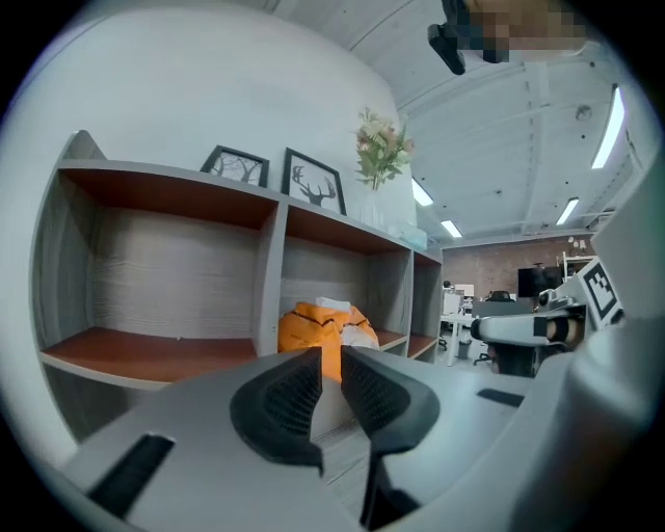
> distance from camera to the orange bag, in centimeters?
About 20.4 cm
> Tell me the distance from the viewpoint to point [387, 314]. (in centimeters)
About 38.9 cm
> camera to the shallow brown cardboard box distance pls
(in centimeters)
No shallow brown cardboard box in this image
